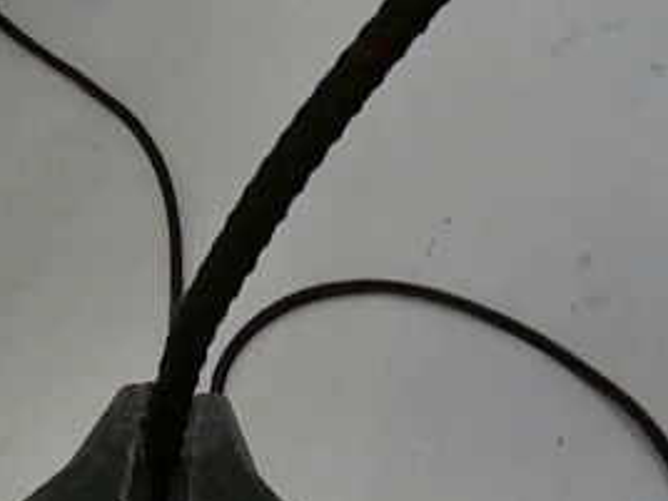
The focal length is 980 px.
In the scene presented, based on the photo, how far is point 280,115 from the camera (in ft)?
1.230

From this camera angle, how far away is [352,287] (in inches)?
13.09

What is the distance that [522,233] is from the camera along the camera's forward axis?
35.2cm

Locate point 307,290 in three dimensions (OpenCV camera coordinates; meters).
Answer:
(-0.009, 0.014, 0.330)

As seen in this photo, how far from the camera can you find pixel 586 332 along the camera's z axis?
0.331 meters

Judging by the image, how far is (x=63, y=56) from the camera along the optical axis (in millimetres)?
385

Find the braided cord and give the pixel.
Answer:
(382, 23)

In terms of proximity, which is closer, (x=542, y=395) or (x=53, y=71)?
(x=542, y=395)

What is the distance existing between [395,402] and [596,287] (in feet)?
0.273

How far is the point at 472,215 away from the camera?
0.355 m

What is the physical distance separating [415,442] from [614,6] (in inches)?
8.49

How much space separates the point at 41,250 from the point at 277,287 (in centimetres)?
8.3

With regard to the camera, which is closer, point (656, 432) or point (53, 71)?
point (656, 432)

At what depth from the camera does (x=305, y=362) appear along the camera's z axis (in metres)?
0.316

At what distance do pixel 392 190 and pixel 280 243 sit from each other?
47 millimetres

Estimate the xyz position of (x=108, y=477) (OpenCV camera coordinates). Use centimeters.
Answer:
(-2.4, 2.4, 10.2)

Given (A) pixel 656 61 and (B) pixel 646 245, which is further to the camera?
(A) pixel 656 61

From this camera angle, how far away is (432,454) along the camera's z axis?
0.992 ft
